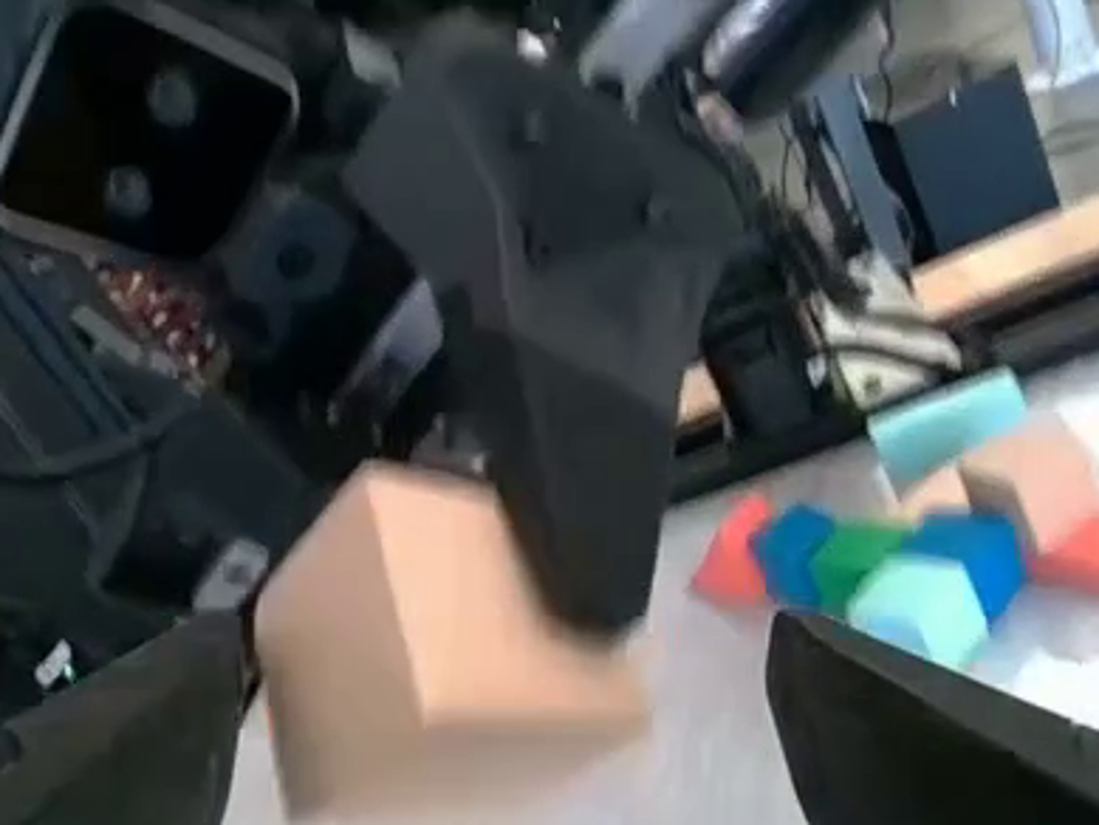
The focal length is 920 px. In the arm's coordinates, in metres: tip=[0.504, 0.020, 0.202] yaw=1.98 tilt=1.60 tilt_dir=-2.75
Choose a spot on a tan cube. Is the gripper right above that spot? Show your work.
Tan cube: at (447, 702)
Spot straight below the gripper: (513, 643)
Gap right in the image: about -0.006 m
Gap up in the image: about -0.017 m
Image right, in the arm's axes = (cos(yaw), sin(yaw)) = (cos(1.98), sin(1.98)) = (-0.398, 0.917)
Image up, in the arm's axes = (-sin(yaw), cos(yaw)) = (-0.917, -0.398)
Move = gap right * image right + gap up * image up = -0.006 * (-0.398, 0.917) + (-0.017) * (-0.917, -0.398) = (0.018, 0.001) m
New position = tip + move = (0.504, 0.020) + (0.018, 0.001) = (0.522, 0.021) m
Distance to move = sqrt(0.018^2 + 0.001^2) = 0.018 m
Lined up (within 0.02 m)? 0.018 < 0.02, so yes
